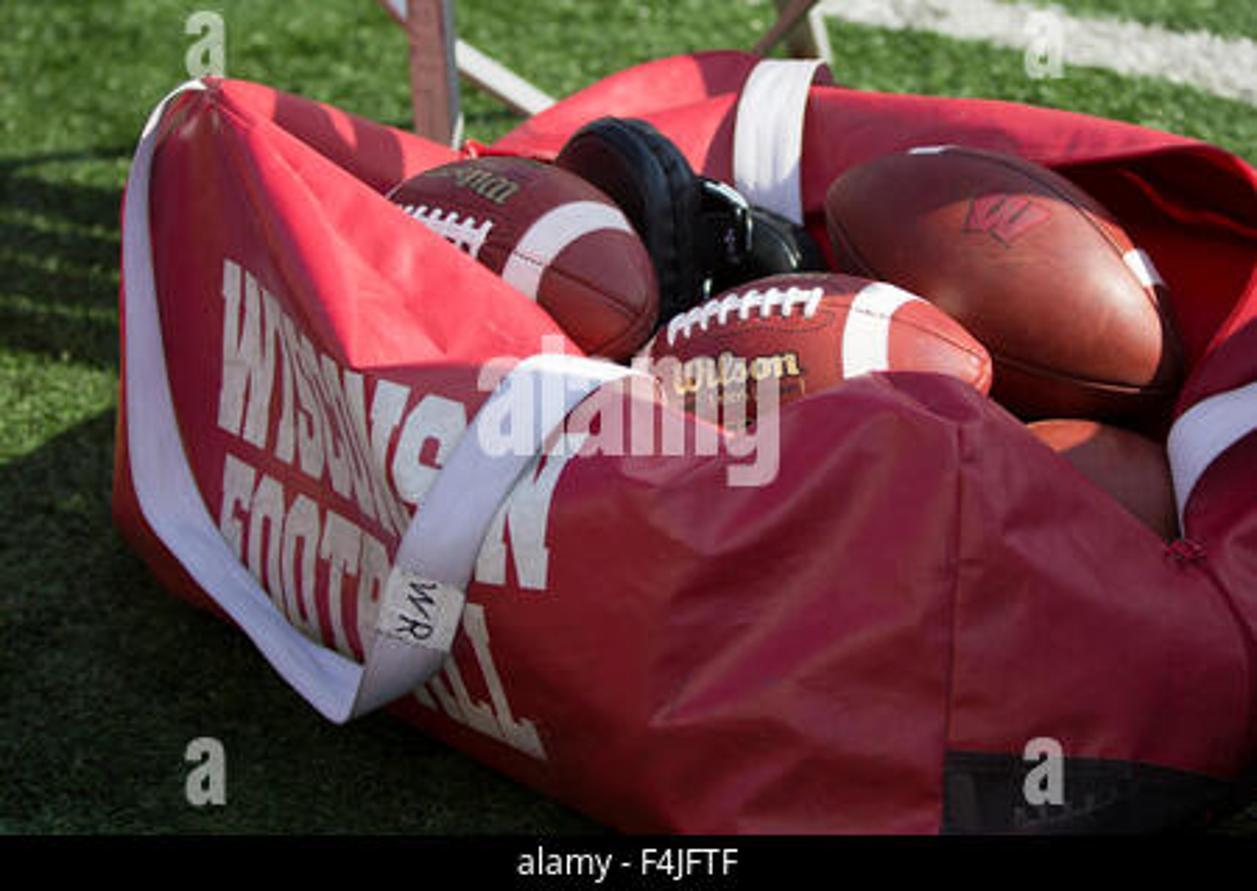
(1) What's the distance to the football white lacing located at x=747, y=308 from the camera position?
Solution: Approximately 1.59 m.
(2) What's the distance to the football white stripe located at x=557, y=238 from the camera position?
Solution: Approximately 1.64 m.
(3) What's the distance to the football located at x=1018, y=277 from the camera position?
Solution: Approximately 1.61 m.
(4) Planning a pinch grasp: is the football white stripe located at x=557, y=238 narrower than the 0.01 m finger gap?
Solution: No.
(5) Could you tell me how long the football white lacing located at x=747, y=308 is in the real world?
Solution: Approximately 0.11 m.
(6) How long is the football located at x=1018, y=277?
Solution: Approximately 0.27 m.
